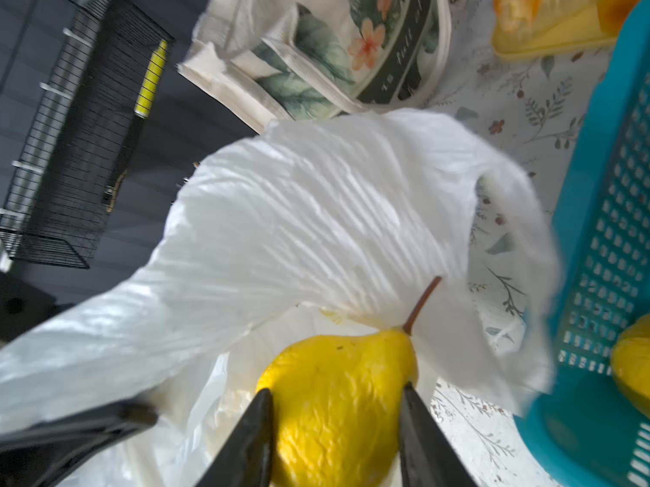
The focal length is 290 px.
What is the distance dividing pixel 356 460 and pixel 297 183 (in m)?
0.079

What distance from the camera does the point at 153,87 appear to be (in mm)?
461

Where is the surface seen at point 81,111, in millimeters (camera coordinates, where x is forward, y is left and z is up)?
(522, 421, 216)

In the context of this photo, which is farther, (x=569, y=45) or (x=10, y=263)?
(x=10, y=263)

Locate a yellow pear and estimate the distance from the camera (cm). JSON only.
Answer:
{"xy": [343, 427], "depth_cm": 7.9}

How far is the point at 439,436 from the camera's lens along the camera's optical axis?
2.74 inches

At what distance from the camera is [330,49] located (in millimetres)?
259

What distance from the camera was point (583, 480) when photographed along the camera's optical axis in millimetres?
128

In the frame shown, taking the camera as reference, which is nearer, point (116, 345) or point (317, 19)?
point (116, 345)

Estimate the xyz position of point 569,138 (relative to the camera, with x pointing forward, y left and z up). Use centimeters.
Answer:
(25.3, -22.4, 9.0)

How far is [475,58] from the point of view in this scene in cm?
34.7

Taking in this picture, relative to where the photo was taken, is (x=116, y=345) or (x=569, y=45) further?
(x=569, y=45)

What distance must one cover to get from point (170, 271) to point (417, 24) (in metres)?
0.362

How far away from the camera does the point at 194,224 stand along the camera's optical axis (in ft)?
0.296

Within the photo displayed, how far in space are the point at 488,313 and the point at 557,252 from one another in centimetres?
13.1

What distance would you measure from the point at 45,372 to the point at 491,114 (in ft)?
1.269

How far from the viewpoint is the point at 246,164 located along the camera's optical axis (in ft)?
0.324

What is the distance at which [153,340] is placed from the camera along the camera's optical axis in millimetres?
81
